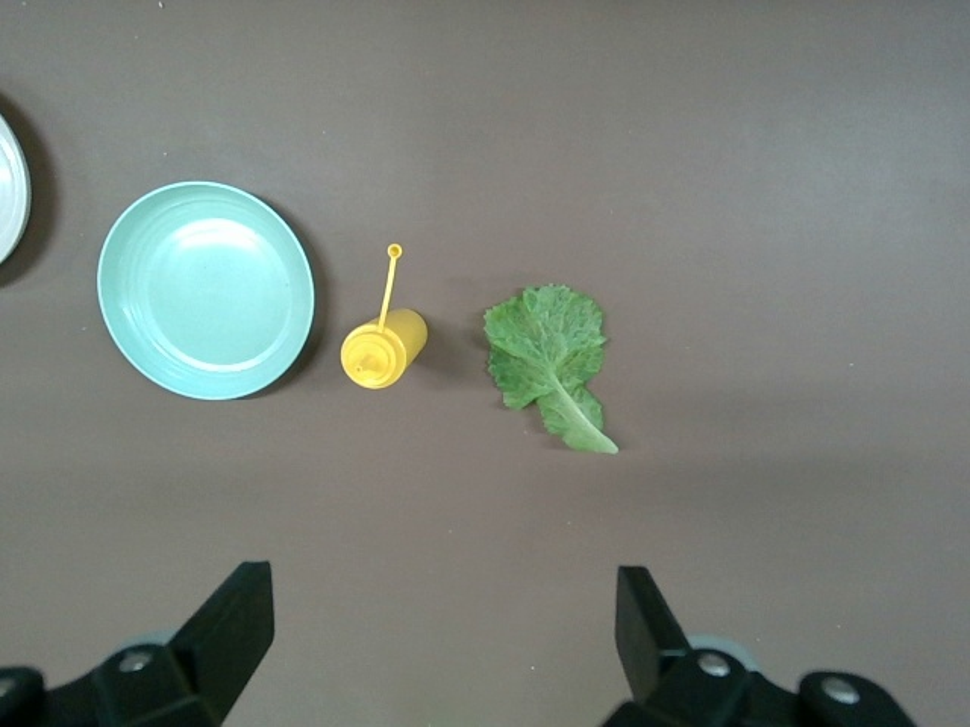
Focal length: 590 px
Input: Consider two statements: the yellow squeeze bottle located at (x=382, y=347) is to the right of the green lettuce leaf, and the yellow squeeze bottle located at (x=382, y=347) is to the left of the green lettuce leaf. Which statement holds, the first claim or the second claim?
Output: The second claim
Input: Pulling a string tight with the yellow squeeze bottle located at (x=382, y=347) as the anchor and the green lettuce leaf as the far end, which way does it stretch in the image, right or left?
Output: Right
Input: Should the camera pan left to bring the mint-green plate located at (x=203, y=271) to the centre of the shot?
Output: Yes
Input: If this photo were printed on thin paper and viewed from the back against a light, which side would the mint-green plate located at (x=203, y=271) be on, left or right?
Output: Right
